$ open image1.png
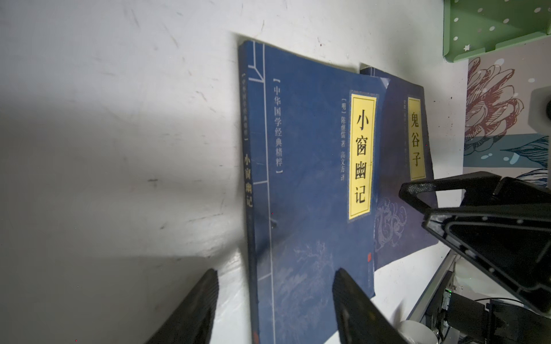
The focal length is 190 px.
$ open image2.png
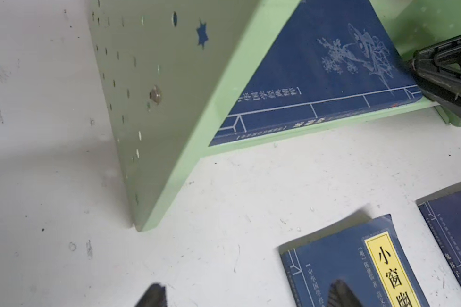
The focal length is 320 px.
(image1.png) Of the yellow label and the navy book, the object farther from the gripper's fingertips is the navy book.
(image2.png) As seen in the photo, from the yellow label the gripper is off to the left.
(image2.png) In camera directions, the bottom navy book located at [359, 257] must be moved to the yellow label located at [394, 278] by 1.3 in to the right, 0.8 in down and 0.1 in forward.
